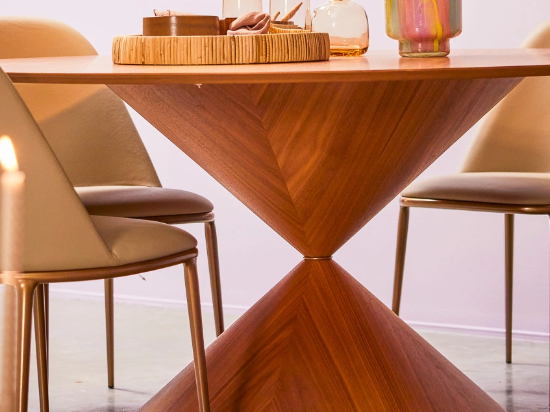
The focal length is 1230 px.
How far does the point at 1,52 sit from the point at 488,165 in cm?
135

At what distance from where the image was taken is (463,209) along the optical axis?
303cm

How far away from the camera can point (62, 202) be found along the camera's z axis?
2192mm

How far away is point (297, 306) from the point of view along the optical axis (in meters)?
2.66

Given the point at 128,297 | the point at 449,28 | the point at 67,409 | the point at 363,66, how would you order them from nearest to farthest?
the point at 363,66
the point at 449,28
the point at 67,409
the point at 128,297

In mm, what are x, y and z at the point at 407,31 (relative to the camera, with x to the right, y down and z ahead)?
(287, -378, 2645)

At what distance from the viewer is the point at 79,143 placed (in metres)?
3.31

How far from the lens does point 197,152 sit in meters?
2.64

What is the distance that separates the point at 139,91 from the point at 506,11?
5.71 feet

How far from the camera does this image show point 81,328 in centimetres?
418

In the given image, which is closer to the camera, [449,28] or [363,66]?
[363,66]

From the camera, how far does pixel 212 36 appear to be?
7.76ft

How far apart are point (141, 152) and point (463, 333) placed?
1.29m

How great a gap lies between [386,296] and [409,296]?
0.08m

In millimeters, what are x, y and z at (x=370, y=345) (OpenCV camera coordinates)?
(201, 292, 2608)

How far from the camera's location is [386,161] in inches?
99.1

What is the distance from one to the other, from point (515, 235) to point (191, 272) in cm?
182

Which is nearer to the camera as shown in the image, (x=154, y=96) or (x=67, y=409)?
(x=154, y=96)

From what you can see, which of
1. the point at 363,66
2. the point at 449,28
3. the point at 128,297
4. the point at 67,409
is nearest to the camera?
the point at 363,66

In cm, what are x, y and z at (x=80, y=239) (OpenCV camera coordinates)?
(-35, 6, 221)

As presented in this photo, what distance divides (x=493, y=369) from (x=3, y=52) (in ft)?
5.32

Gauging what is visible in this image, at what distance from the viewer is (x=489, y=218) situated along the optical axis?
156 inches

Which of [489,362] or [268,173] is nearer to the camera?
[268,173]
